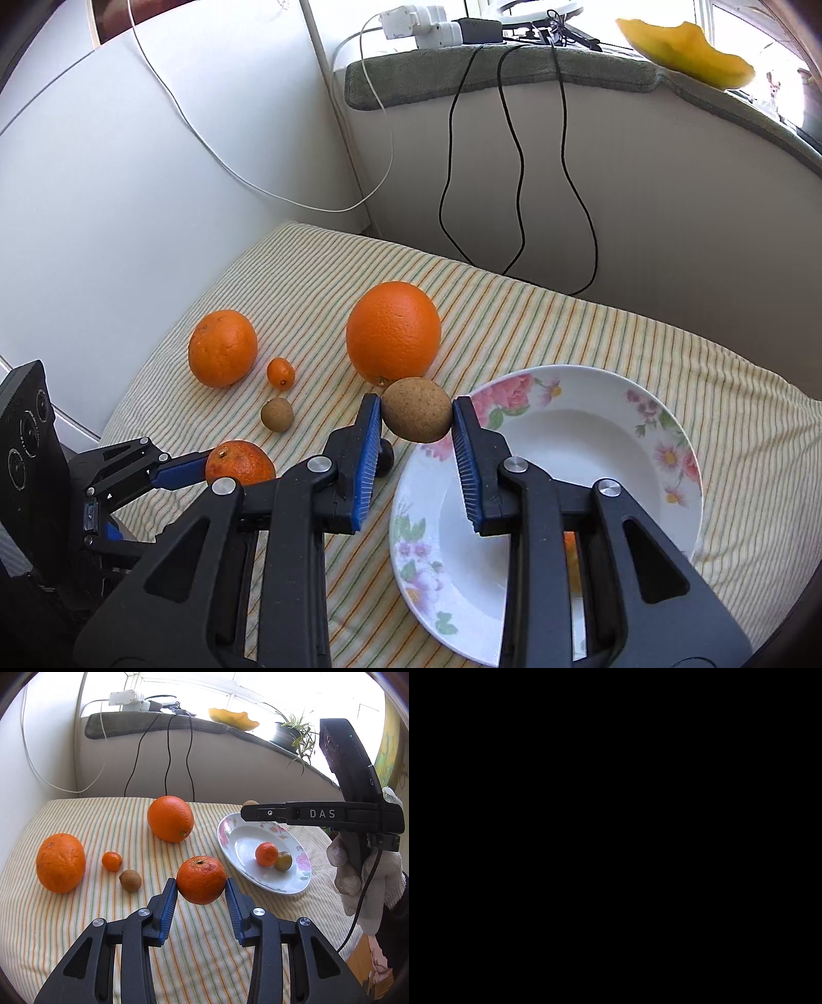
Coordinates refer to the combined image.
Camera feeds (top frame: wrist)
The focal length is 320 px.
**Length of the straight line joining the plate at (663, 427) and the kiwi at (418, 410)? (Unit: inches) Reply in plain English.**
A string stretched from the plate at (663, 427) to the kiwi at (418, 410) would measure 5.9 in.

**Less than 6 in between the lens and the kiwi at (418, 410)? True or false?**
true

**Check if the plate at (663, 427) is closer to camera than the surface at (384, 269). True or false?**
true

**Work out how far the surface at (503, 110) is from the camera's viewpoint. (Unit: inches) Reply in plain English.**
The surface at (503, 110) is at a depth of 10.8 in.

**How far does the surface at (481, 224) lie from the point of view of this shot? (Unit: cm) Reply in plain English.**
From the viewpoint of this photo, the surface at (481, 224) is 41.9 cm away.

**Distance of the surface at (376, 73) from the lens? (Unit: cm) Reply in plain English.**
The surface at (376, 73) lies at roughly 32.6 cm from the camera.

